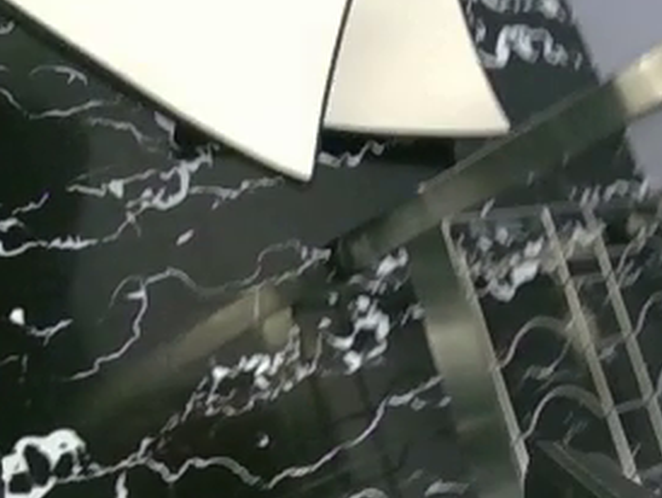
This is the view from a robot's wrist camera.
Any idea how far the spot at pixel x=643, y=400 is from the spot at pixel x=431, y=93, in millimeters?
246 millimeters
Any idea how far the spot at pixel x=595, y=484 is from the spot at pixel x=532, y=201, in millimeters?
521 millimeters
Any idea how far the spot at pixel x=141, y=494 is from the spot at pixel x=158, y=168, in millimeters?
157 millimeters
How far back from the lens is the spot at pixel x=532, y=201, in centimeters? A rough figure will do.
63 centimeters
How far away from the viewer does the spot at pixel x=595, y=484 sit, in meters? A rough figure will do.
0.12 meters
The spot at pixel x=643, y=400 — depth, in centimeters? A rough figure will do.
62 centimeters
